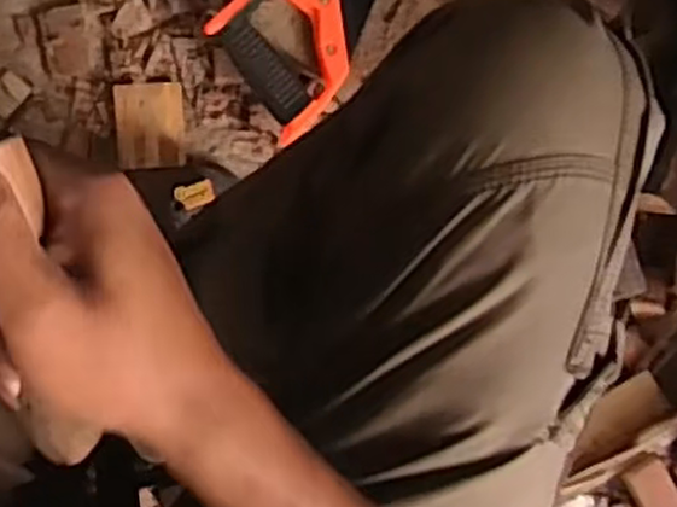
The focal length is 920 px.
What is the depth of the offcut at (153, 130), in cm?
81.4
